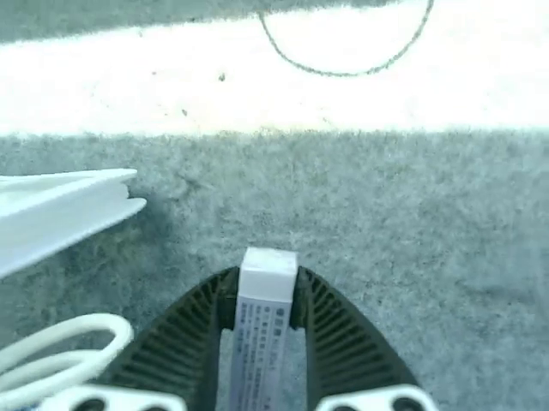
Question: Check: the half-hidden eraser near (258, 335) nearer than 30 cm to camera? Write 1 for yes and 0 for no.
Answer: 1

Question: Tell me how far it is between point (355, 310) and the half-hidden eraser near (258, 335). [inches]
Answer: Close to 1.3 in.

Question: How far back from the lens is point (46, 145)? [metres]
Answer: 0.223 m, roughly.

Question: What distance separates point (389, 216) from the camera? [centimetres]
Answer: That's 19.2 cm.

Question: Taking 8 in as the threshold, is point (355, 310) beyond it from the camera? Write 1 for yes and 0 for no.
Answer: 0

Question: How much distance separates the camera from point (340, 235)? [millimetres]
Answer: The camera is 194 mm from point (340, 235).

